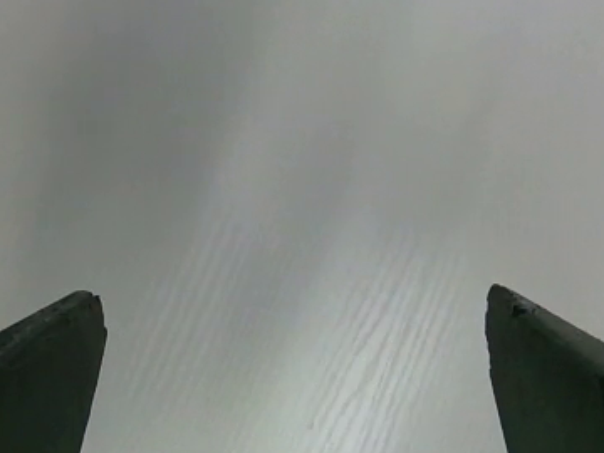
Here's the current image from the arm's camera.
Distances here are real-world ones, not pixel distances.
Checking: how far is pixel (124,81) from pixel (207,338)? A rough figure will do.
0.11 m

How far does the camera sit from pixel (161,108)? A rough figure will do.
0.26 m

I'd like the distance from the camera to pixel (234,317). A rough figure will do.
0.27 m

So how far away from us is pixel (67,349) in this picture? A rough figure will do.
0.12 m

